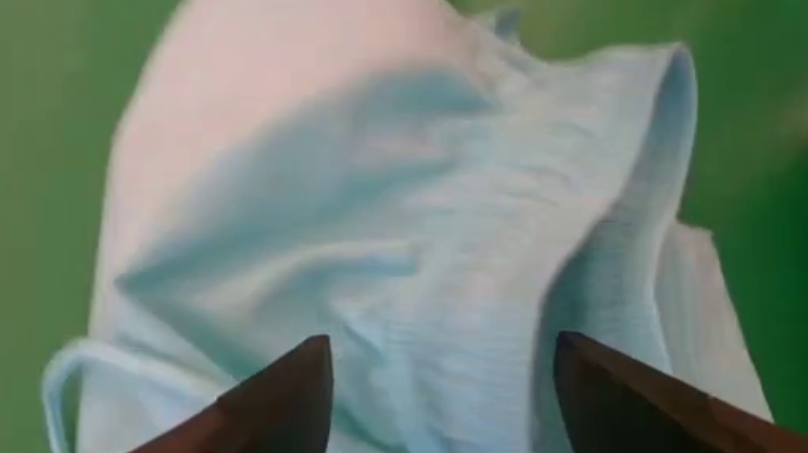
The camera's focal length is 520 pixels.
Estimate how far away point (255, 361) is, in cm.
17.7
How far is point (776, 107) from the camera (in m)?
0.314
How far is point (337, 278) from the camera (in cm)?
18.8
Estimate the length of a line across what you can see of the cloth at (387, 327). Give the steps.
Actual span ≈ 30.1 cm
Edge pixels: (45, 403), (713, 255)
Span in pixels = sqrt((713 - 45)^2 + (403 - 255)^2) = 684 px
